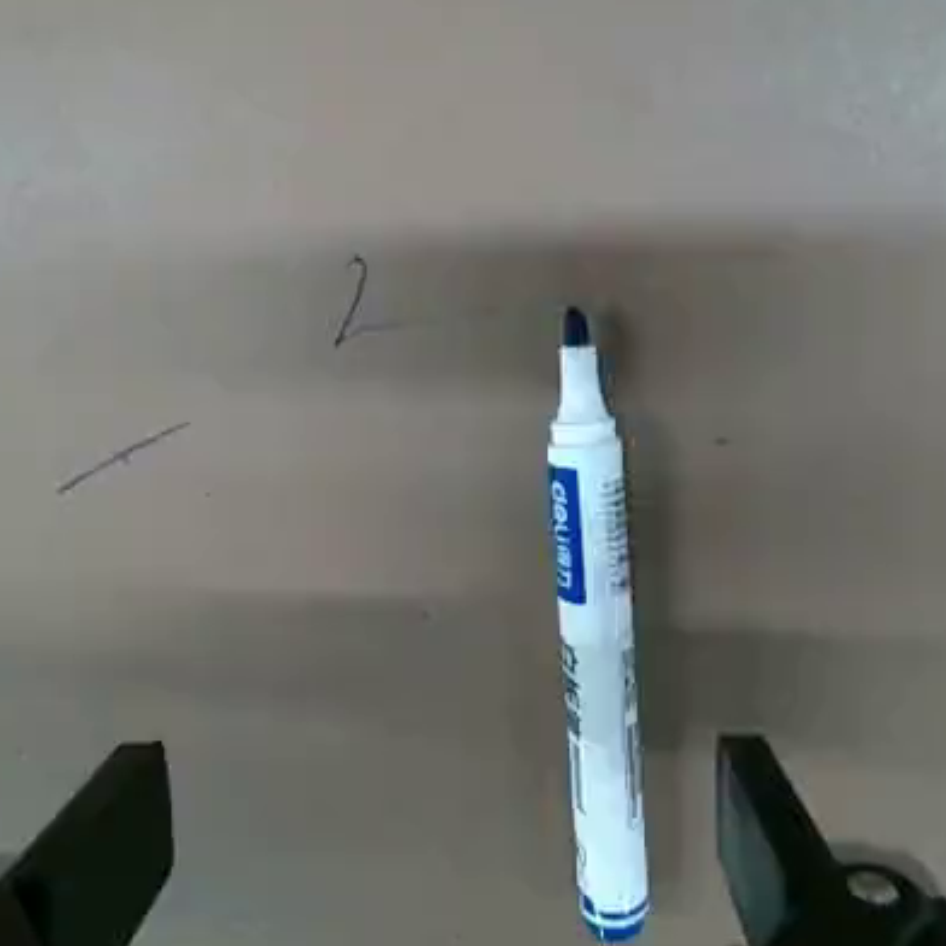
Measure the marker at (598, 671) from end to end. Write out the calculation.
Real size ≈ 12.8 cm
Endpoints: (578, 309), (614, 940)
Apparent size = √((614 - 578)² + (940 - 309)²) = 632 px
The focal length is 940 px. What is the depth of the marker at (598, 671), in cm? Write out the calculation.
Distance = focal length × real size / apparent size = 940 × 12.8 / 632 = 19.0 cm
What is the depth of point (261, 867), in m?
0.243
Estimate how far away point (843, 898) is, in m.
0.093
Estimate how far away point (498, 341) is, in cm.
19.4
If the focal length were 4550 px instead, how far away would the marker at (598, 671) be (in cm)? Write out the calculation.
Distance = focal length × real size / apparent size = 4550 × 12.8 / 632 = 92.2 cm
